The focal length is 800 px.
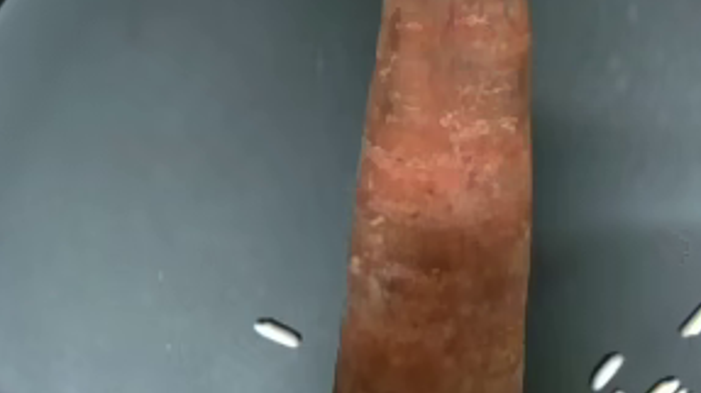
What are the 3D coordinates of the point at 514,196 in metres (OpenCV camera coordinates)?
(0.017, 0.000, 0.081)

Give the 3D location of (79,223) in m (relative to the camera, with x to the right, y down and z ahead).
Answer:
(-0.040, 0.004, 0.123)

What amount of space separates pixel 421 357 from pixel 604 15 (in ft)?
0.175

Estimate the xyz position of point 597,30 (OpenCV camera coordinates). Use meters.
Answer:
(0.033, -0.022, 0.103)

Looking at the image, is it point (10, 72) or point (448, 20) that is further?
point (10, 72)

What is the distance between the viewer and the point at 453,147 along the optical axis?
0.262 feet

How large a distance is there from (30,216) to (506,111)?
3.06 inches

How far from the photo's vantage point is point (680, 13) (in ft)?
0.329

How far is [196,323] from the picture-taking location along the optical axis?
0.124 metres

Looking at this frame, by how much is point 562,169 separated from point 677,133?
0.016m

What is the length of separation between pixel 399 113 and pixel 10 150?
0.067 metres

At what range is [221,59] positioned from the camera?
112 millimetres

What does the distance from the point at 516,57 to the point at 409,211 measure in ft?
0.065

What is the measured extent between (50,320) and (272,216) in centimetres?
4.0

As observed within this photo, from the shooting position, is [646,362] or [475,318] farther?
[646,362]

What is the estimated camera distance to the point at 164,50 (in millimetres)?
113

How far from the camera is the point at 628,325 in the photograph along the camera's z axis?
11.3 cm

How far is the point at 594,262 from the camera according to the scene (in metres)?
0.111

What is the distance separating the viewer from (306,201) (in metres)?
0.116

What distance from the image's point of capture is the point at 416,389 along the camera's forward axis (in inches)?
3.08

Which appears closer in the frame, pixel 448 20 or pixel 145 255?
pixel 448 20
